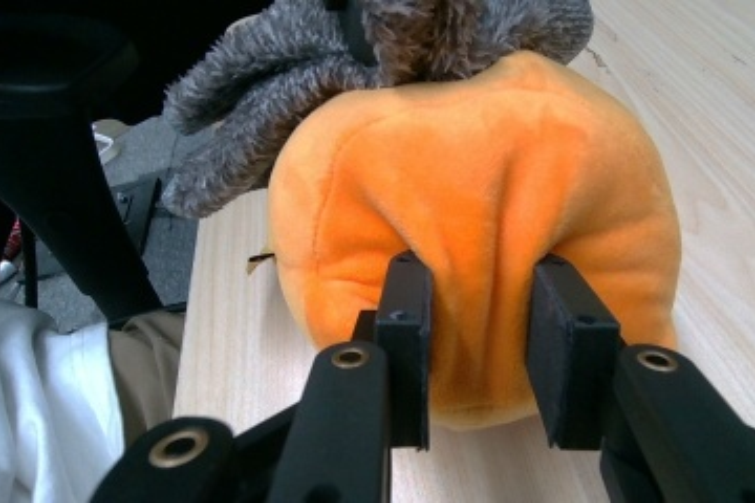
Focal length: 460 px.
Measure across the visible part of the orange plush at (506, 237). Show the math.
Physical span ≈ 8.9 cm
Endpoints: (284, 290), (672, 199)
Apparent span = √((672 - 284)² + (290 - 199)²) = 399 px
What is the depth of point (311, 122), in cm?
9.6
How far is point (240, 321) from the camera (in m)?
0.204
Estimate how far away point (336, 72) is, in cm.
12.4
